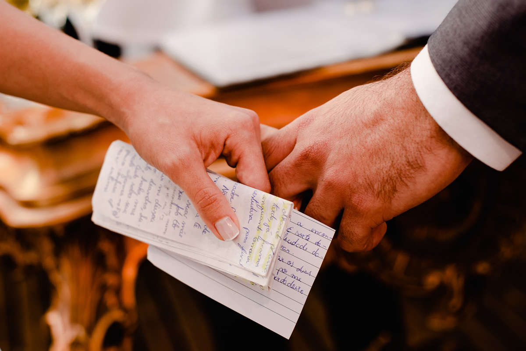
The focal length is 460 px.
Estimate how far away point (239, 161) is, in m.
0.330
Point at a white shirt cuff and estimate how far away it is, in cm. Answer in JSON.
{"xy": [459, 116], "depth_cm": 29.1}
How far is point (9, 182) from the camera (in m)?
0.426
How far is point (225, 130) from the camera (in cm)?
32.3
